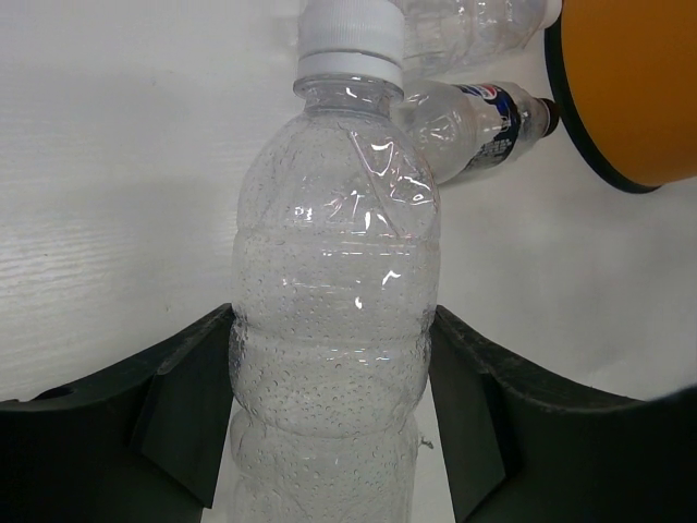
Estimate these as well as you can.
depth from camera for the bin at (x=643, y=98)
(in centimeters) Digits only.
33.3
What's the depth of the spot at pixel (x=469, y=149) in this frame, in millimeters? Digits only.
248
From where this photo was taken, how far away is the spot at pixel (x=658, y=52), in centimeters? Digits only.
31.3
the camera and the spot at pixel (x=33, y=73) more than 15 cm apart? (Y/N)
Y
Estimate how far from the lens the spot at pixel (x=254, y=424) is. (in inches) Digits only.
4.7
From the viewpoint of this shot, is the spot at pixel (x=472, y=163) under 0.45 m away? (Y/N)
Y
